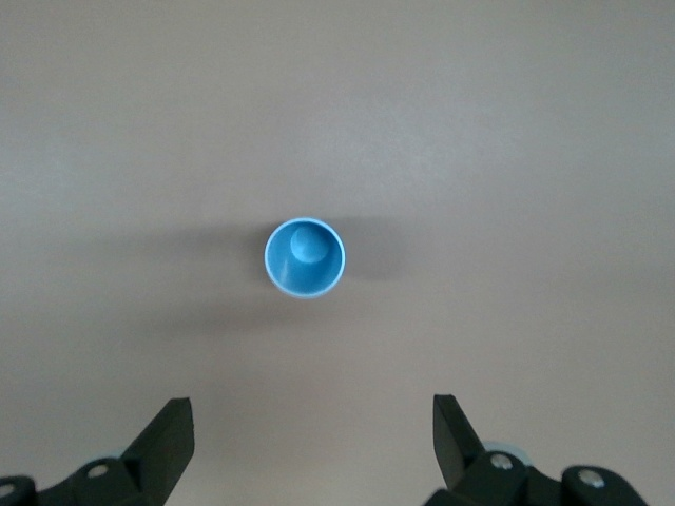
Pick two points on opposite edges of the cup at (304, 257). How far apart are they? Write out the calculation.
Real size ≈ 8.4 cm
Endpoints: (265, 257), (345, 257)
Size in pixels = 345 - 265 = 80 px
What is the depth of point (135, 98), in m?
0.46
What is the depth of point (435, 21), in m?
0.45
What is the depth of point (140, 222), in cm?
48.4
